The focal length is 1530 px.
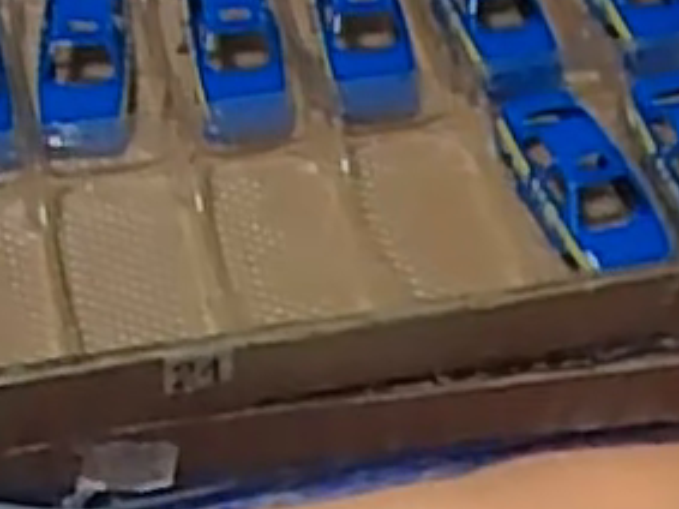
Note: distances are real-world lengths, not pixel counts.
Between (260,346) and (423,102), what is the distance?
0.217 m

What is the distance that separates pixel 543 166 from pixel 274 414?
206 millimetres

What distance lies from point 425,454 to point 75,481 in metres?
0.187

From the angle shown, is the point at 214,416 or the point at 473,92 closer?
the point at 214,416

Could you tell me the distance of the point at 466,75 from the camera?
0.881m

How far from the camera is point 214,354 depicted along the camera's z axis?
72.0cm

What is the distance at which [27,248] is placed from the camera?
2.585 feet

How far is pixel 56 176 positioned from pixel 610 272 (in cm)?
29.7

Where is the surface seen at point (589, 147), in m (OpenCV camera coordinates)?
(0.133, -0.057, 0.836)

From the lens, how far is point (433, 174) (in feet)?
2.806

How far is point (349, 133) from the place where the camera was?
2.811 ft

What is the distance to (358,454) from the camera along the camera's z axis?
79.5cm

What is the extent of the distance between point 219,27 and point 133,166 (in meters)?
0.102

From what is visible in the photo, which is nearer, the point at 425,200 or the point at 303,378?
the point at 303,378

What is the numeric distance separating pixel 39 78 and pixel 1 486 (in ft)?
0.812

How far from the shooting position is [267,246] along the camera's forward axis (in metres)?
0.811

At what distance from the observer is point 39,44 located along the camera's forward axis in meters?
0.872

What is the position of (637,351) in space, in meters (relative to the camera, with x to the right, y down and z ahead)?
(0.150, 0.049, 0.796)

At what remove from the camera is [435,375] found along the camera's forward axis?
2.530 feet

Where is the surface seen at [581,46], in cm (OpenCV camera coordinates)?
(14.0, -12.1, 90.3)
